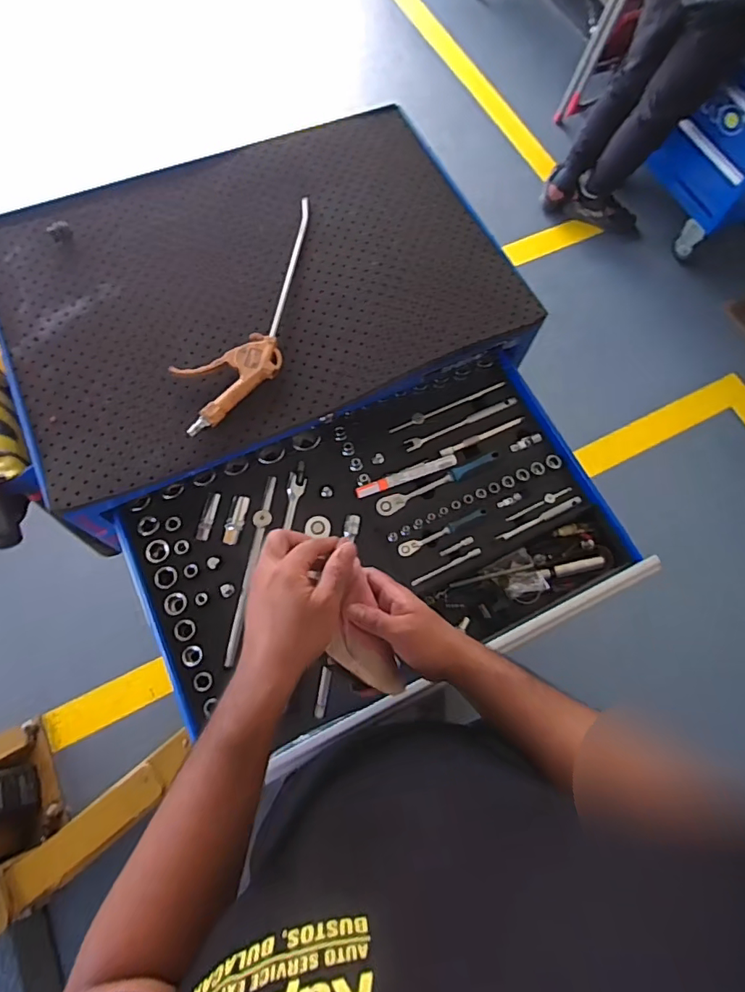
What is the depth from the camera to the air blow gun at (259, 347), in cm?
67.1
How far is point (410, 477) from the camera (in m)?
0.686
